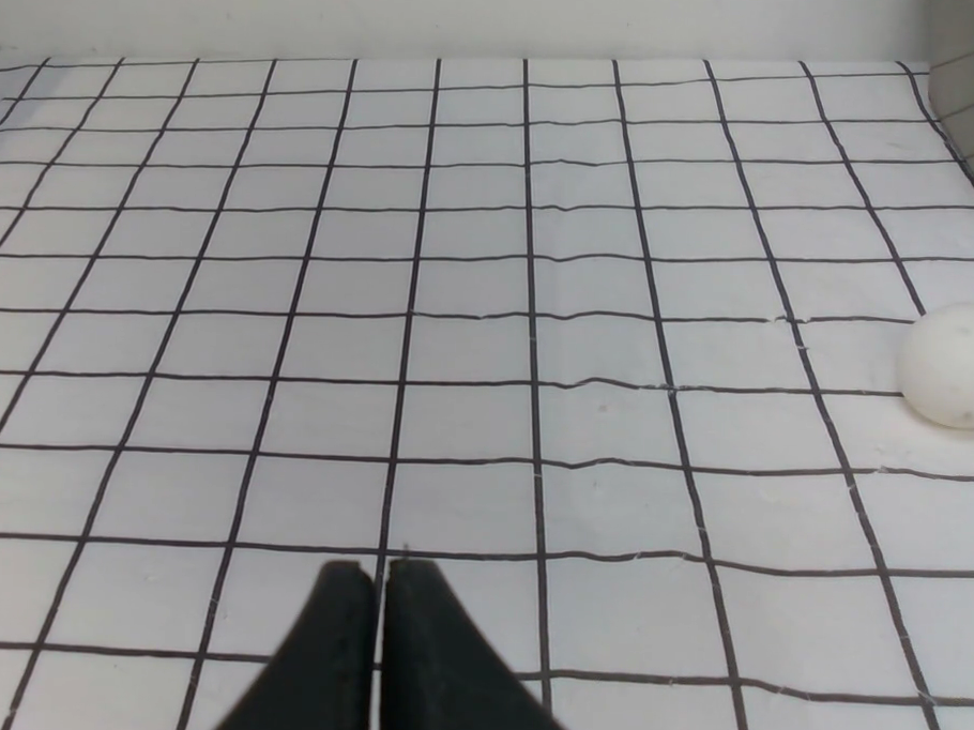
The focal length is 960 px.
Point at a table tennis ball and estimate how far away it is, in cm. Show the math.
Position in the image: (969, 352)
Endpoints: (967, 303), (967, 427)
Span in pixels = 427 − 303 = 124 px
True span ≈ 4.0 cm
Distance from the camera = focal length × true span ÷ span in pixels = 960 × 4.0 ÷ 124 = 31.0 cm
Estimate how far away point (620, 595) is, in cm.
26.4
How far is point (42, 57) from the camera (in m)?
0.545
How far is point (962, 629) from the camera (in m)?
0.250
